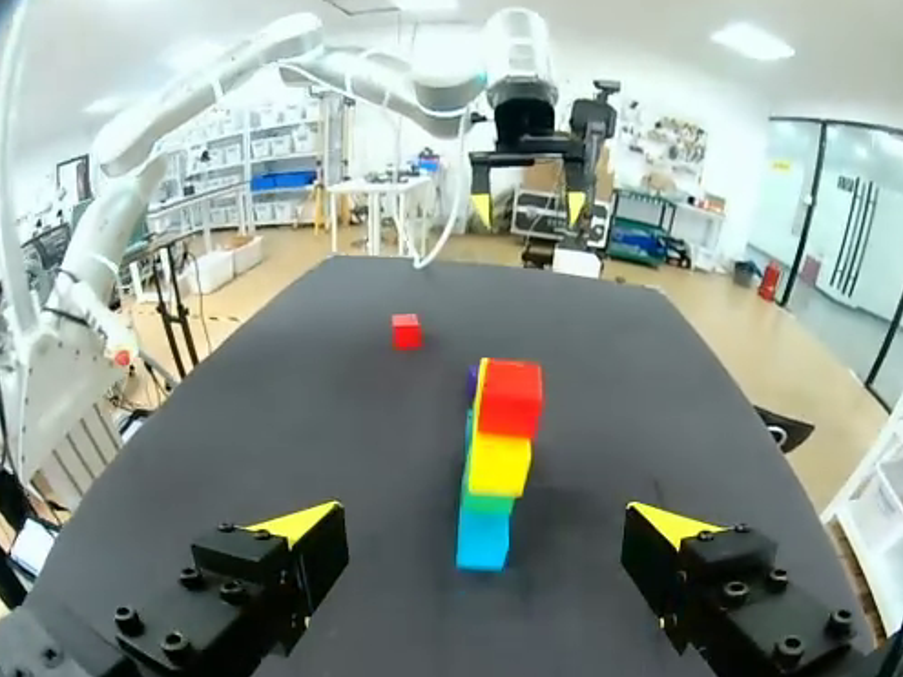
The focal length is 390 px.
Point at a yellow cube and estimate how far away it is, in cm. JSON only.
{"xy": [500, 458], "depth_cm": 19.6}
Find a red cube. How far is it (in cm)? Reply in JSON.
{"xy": [513, 385], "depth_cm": 19.0}
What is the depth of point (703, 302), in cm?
311.7
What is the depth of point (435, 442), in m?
0.317
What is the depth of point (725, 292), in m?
3.505
